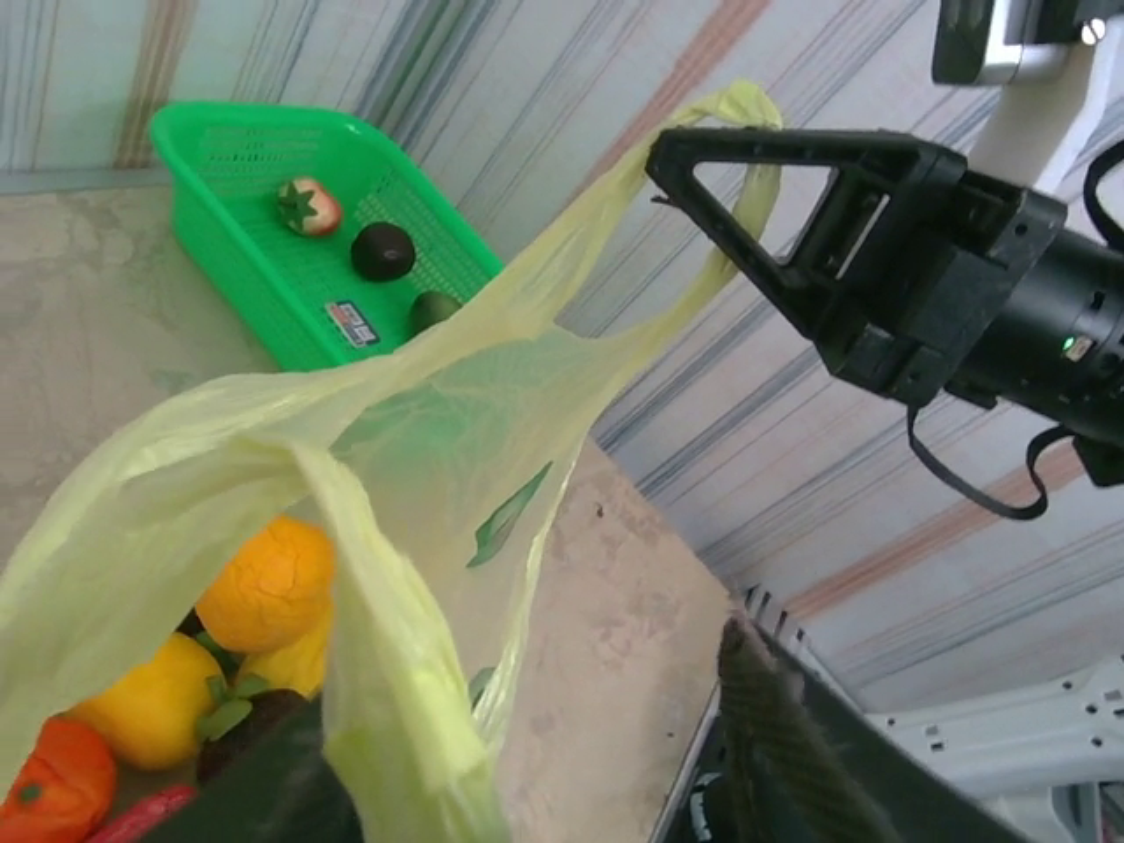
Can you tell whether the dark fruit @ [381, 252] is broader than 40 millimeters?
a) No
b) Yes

b

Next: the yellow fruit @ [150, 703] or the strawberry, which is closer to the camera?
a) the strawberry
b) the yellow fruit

b

